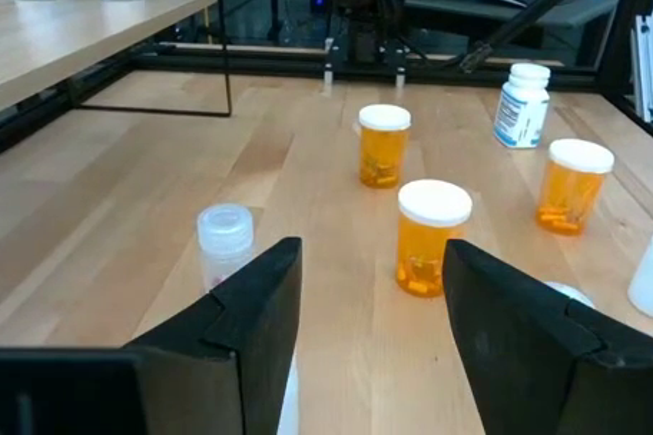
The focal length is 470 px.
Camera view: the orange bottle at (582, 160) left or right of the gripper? right
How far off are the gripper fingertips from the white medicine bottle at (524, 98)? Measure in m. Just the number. 0.439
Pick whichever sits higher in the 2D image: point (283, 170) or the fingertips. point (283, 170)
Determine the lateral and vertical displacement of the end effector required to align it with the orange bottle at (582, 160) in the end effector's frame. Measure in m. right by 0.175, then down by 0.047
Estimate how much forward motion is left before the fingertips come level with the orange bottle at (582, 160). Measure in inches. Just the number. 9.2
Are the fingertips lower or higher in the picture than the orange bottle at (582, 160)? lower
